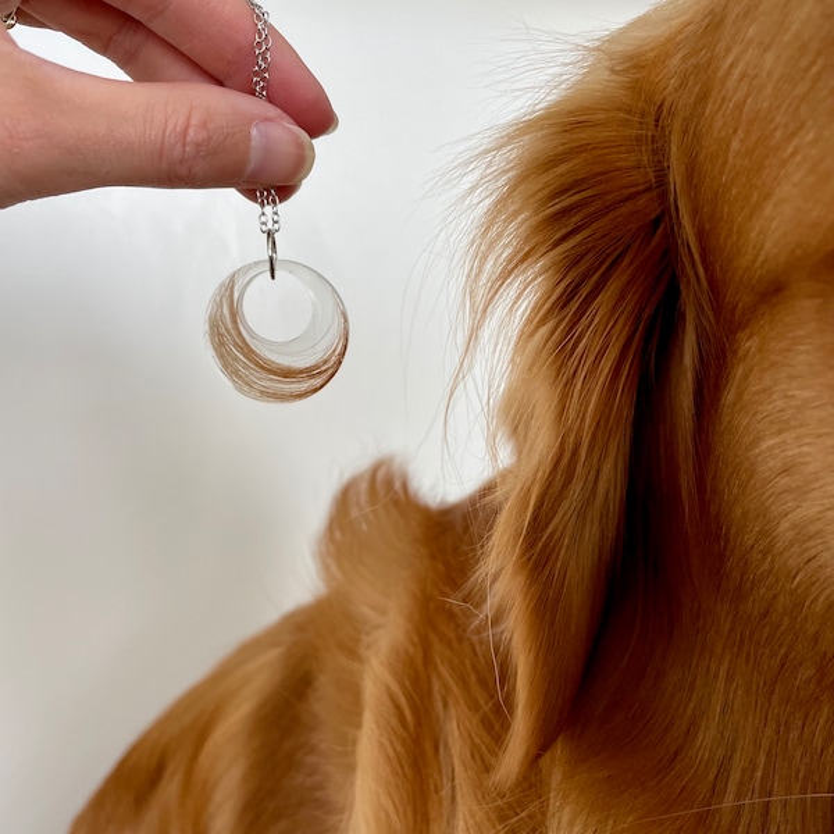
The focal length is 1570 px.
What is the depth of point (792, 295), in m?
0.273
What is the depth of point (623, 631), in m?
0.311
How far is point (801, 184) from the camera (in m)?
0.269
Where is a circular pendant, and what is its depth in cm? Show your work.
Location: (277, 356)
Edge pixels: (207, 320), (344, 353)
Apparent span = sqrt((344 - 207)^2 + (353 - 320)^2) = 141 px
Actual span: about 2.9 cm
Distance = focal length * actual span / apparent span = 1570 * 2.9 / 141 = 32.3 cm
